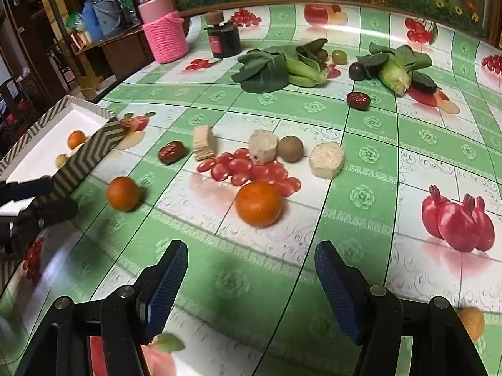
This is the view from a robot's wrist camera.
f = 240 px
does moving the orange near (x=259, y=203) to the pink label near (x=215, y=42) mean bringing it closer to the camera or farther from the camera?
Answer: farther
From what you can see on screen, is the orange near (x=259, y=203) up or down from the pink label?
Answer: down
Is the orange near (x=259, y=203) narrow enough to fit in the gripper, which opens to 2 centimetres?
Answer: no
